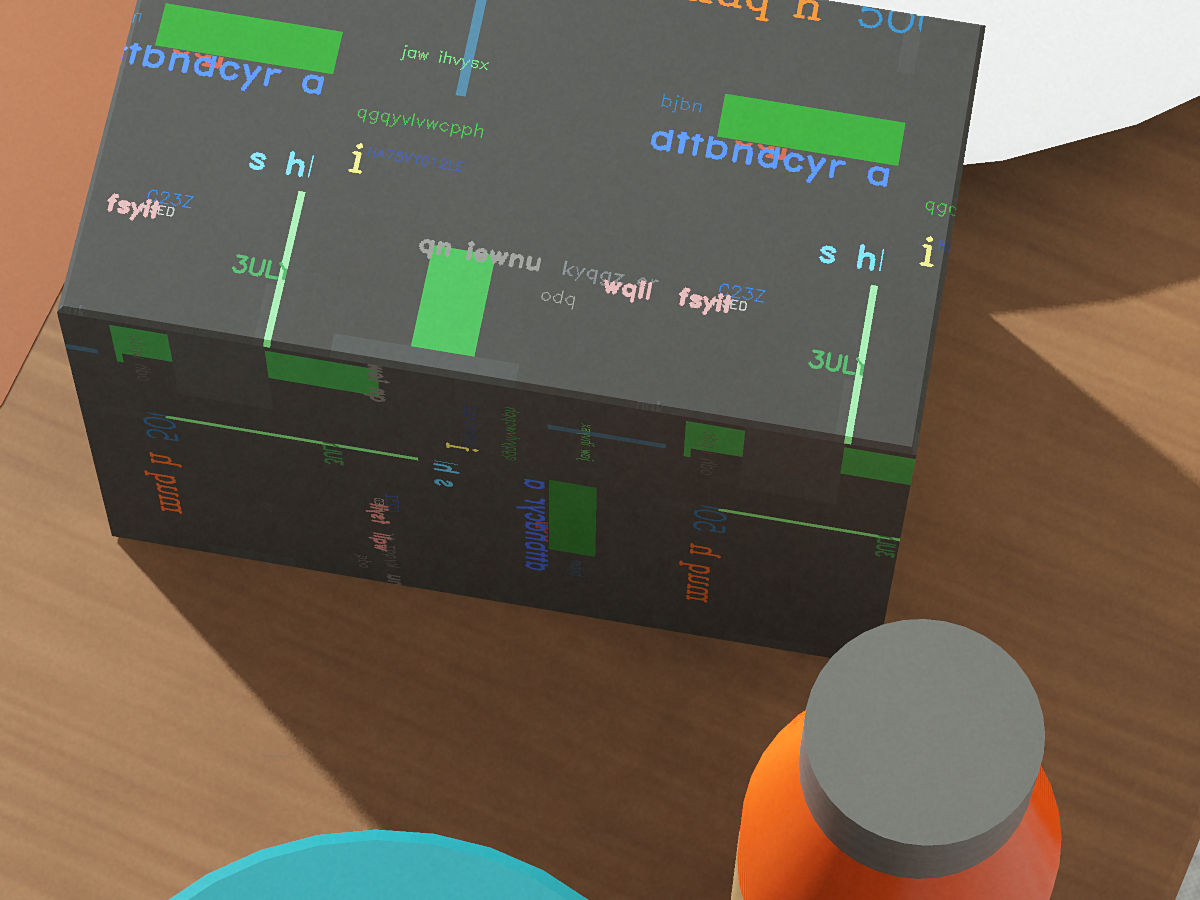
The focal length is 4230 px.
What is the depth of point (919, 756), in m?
0.525
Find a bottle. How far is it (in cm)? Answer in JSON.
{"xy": [905, 779], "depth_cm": 52.4}
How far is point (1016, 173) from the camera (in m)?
0.702
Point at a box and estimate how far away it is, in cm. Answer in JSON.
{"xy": [527, 297], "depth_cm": 60.0}
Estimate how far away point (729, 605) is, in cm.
65.4
